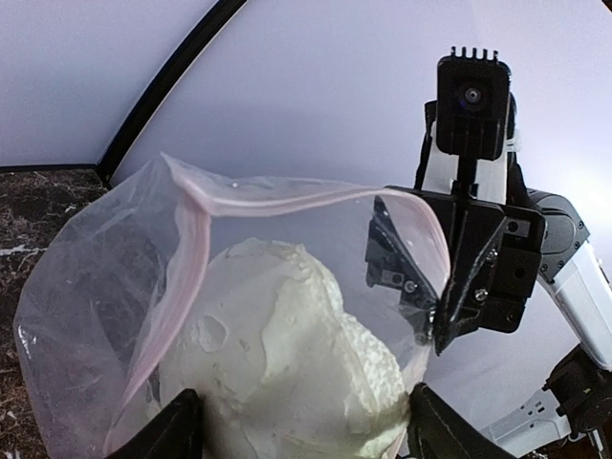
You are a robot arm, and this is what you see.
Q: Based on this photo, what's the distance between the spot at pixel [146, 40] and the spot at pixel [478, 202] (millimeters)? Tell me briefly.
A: Close to 555 millimeters.
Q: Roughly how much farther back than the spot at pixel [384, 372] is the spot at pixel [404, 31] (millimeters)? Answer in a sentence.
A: The spot at pixel [404, 31] sits 377 millimeters further back.
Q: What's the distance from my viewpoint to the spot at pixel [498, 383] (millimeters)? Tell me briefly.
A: Roughly 517 millimeters from the viewpoint.
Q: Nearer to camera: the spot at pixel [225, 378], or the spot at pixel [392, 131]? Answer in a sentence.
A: The nearer one is the spot at pixel [225, 378].
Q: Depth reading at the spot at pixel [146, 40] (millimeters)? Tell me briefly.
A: Looks like 452 millimeters.
